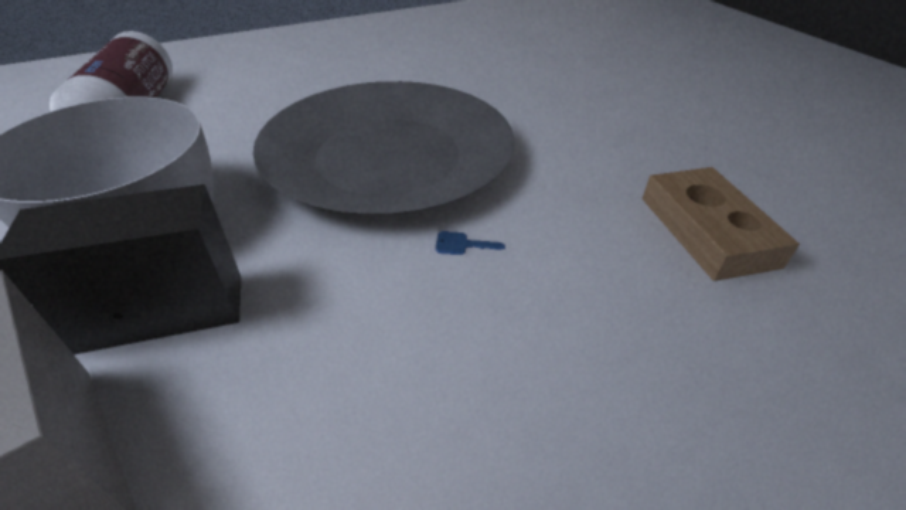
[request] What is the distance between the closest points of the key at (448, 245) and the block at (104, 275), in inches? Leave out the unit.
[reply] 5.0
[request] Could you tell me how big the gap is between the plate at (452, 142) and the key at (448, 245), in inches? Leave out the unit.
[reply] 0.8
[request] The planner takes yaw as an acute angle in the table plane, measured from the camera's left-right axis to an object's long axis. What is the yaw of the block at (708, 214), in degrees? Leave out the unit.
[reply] 77
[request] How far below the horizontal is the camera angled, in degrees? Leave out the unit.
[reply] 43
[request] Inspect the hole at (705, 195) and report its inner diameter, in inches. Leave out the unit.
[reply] 1.1
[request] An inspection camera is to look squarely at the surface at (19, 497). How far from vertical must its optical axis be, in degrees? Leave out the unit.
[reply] 90
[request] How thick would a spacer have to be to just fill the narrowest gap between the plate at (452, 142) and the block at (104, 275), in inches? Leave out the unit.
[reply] 2.4
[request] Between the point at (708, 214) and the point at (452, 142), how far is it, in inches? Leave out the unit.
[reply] 8.5
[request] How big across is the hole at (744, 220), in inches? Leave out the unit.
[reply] 0.8
